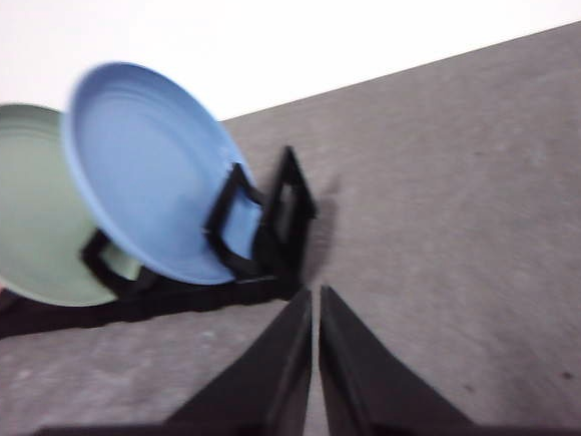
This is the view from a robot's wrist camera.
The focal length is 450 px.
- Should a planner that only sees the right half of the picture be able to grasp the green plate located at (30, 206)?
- no
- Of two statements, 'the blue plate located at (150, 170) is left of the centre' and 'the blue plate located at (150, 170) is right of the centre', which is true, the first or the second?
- the first
